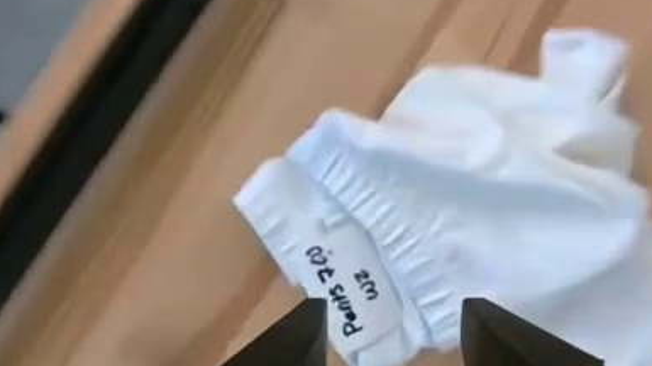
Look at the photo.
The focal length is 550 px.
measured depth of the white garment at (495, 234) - 22.6 cm
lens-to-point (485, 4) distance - 26.4 cm
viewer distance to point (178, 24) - 24.8 cm
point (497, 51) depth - 26.2 cm
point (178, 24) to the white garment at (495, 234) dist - 16.3 cm
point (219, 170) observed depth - 25.1 cm
